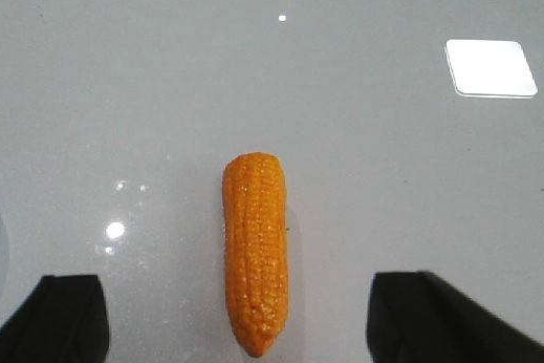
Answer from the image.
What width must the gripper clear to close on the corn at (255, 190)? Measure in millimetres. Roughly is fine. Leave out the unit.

38

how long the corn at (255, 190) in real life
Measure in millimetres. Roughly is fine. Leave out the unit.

131

